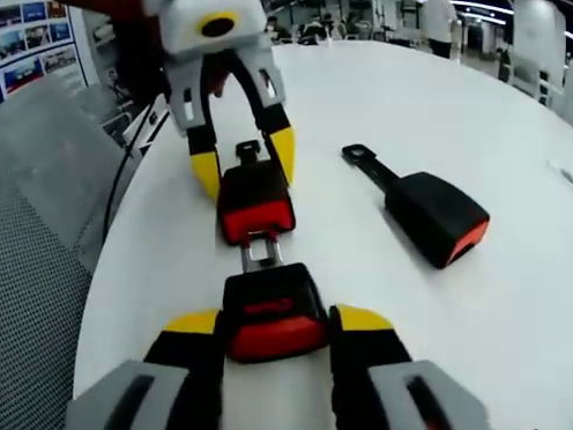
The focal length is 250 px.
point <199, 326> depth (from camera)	88 millimetres
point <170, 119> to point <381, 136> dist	367 millimetres
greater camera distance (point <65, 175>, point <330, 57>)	Point <330, 57>
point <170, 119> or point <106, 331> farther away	Point <170, 119>
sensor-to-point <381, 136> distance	262 millimetres
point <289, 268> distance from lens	132 millimetres
